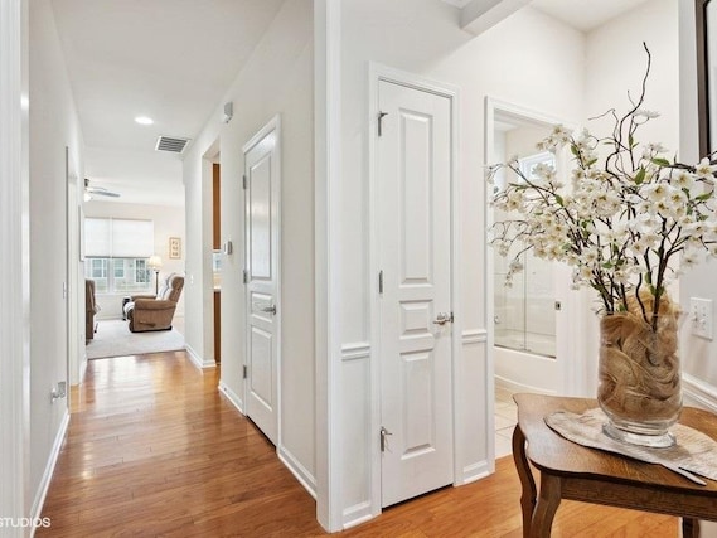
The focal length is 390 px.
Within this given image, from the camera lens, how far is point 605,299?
1.06 metres

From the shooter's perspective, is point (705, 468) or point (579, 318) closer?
point (705, 468)

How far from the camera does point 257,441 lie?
8.76 feet

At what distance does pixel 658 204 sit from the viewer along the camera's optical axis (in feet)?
2.87

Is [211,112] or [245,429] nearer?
[245,429]

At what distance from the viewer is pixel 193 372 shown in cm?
438

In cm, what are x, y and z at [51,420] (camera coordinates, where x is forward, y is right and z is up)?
(222, -182, -89)

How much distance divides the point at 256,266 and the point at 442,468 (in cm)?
182

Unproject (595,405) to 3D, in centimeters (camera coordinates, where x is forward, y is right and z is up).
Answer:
(134, 80, -46)

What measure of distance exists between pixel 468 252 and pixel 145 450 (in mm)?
2417

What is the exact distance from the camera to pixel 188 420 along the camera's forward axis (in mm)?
3023

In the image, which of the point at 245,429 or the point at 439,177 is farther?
the point at 245,429

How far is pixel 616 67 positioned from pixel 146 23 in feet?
10.4

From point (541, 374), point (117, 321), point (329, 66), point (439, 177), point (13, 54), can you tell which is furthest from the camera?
point (117, 321)

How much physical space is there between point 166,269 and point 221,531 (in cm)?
890

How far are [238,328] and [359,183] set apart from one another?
2004 mm

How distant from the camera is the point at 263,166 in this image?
8.89 feet

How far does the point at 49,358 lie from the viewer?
2221 millimetres

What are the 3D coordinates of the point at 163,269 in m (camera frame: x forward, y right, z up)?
(9.46, -4.86, 0.00)

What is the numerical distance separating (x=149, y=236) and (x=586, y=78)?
30.4ft

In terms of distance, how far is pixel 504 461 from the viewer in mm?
2432

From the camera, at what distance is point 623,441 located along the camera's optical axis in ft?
3.41

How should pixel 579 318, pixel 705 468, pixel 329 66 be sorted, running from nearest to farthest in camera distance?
pixel 705 468 < pixel 329 66 < pixel 579 318
